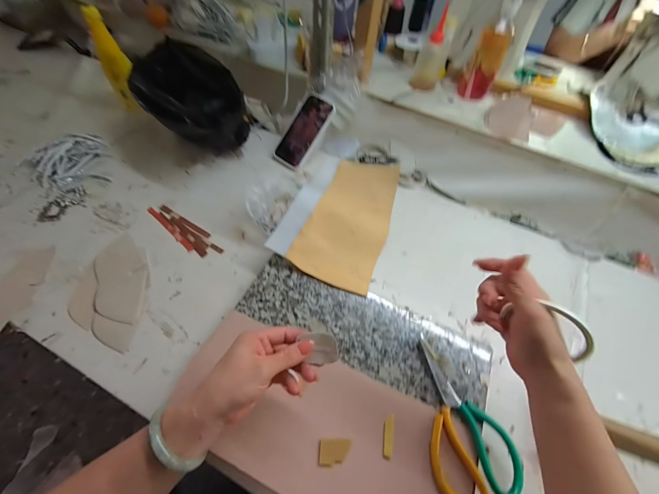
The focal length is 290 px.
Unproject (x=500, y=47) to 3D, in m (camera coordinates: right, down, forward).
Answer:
(0.368, -0.431, 0.619)

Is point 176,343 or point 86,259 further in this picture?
point 86,259

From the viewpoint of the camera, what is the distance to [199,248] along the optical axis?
528 mm

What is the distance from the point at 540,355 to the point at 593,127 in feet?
2.127

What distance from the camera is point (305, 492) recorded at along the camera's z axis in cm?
35.0

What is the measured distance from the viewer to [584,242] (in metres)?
0.623

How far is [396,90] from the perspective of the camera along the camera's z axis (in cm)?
70.5

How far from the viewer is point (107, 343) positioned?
0.421 m

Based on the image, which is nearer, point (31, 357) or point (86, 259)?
point (86, 259)

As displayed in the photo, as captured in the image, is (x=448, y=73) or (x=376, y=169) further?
(x=448, y=73)

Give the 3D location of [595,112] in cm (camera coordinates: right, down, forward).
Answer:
(60.1, -30.4, 64.8)

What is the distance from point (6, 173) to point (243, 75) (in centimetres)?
59.1

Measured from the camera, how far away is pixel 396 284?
514 millimetres

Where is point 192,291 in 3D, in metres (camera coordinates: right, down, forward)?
(-0.231, 0.075, 0.485)

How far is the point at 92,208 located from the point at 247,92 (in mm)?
523

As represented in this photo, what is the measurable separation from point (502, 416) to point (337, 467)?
24.0cm

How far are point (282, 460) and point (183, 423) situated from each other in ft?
0.516

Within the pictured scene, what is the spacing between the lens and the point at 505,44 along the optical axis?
61.2 cm

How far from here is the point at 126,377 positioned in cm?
40.2

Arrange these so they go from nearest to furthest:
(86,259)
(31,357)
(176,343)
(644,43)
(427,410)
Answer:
(427,410) < (176,343) < (86,259) < (644,43) < (31,357)

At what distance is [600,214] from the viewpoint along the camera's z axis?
0.596 m

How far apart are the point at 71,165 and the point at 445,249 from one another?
2.666ft

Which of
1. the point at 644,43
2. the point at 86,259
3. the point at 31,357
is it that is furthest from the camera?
the point at 31,357
